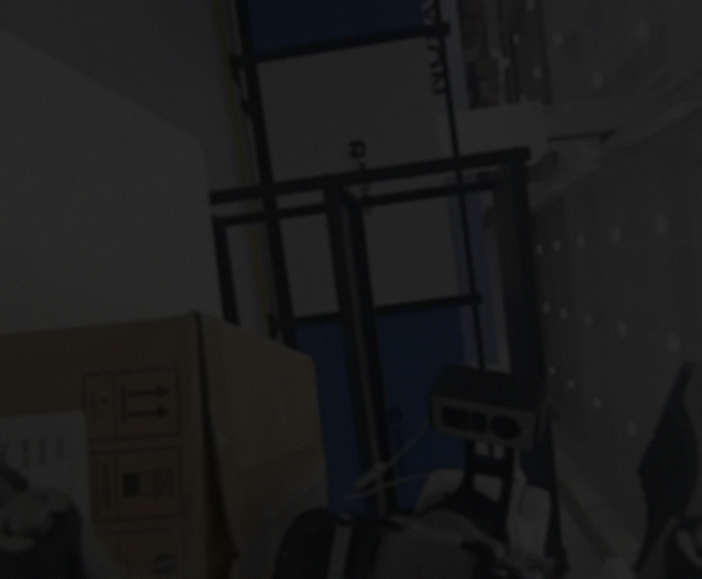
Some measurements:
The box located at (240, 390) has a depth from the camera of 0.3 m.
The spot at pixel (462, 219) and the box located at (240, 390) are 3.0 m apart.
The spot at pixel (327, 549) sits 0.3 m from the camera.
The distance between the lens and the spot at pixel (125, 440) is 0.3 m.
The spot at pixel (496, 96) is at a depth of 6.5 m.
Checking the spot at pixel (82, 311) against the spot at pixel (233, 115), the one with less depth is the spot at pixel (82, 311).
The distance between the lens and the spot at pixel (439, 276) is 3.2 m.
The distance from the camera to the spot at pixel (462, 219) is 3.2 m.
